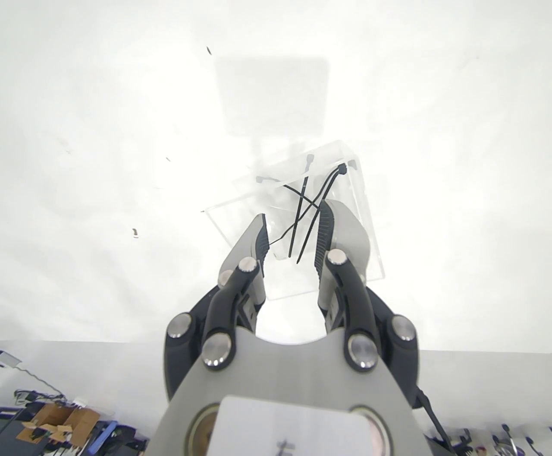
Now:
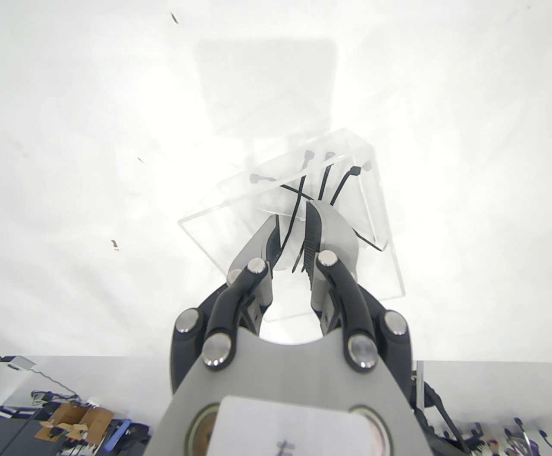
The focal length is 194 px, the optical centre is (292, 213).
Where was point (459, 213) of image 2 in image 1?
[430, 213]
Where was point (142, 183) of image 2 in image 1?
[166, 179]
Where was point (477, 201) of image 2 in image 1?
[444, 203]
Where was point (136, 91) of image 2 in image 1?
[171, 104]
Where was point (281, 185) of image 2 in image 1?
[283, 185]
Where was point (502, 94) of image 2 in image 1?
[459, 119]
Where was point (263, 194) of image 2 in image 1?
[269, 192]
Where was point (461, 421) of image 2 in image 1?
[450, 426]
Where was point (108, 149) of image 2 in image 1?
[141, 149]
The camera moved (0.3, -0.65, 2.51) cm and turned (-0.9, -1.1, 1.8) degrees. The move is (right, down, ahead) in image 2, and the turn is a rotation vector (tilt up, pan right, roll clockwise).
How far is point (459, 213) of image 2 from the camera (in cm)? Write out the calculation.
Match in image 1: (430, 213)
Lens distortion: small
Corrected for the turn = (430, 213) rotated by (0.9, 1.1, -1.8) degrees = (436, 205)
Disparity in x = 436 - 459 = -23 px
Pixels from centre = 436 - 292 = 144 px
Depth = (focal length * move right - pixels from centre * move ahead) / disparity = (194 * 0.3 - 144 * 2.51) / (-23) = (58.2 - 361.44) / (-23) = -303.24 / (-23) = 13.2 cm
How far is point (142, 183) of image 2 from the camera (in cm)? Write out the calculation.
Match in image 1: (166, 179)
Lens distortion: small
Corrected for the turn = (166, 179) rotated by (0.9, 1.1, -1.8) degrees = (170, 180)
Disparity in x = 170 - 142 = 28 px
Pixels from centre = 170 - 292 = -122 px
Depth = (focal length * move right - pixels from centre * move ahead) / disparity = (194 * 0.3 - (-122) * 2.51) / 28 = (58.2 - (-306.22)) / 28 = 364.42 / 28 = 13.0 cm
